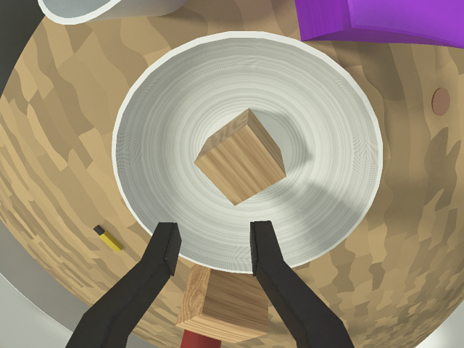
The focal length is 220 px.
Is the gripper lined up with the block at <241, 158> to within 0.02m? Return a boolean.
False

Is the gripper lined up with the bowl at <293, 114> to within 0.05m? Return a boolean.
False

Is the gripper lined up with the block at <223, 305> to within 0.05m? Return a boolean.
False

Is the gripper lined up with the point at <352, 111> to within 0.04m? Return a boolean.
False

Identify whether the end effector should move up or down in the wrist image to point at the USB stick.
Down.

